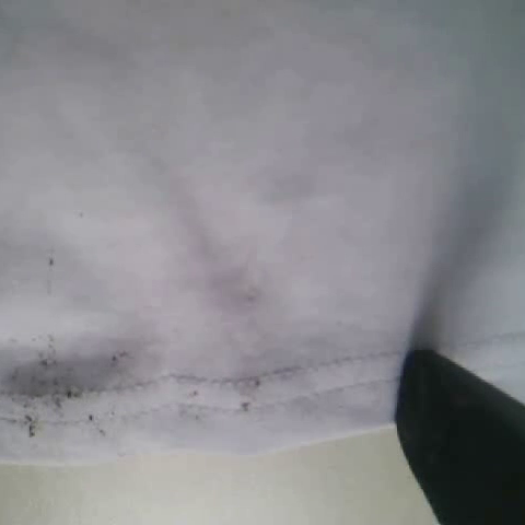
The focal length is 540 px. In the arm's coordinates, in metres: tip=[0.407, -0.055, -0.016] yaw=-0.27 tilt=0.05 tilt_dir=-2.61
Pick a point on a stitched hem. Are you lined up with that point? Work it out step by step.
Stitched hem: pixel (187, 406)
Going straight down, the gripper lands at: (192, 386)
Offset right in the image ≈ -0.002 m
Offset up in the image ≈ -0.006 m
Image right, in the arm's axes = (cos(yaw), sin(yaw)) = (cos(-0.27), sin(-0.27)) = (0.964, -0.267)
Image up, in the arm's axes = (-sin(yaw), cos(yaw)) = (0.267, 0.964)
Move = offset right · image right + offset up · image up = -0.002 · (0.964, -0.267) + (-0.006) · (0.267, 0.964) = (-0.004, -0.005) m
Goal = tip + move = (0.407, -0.055) + (-0.004, -0.005) = (0.403, -0.060) m
Length of the move = √((-0.004)² + (-0.005)²) = 0.006 m
Lined up (within 0.02 m)? 0.006 < 0.02, so yes
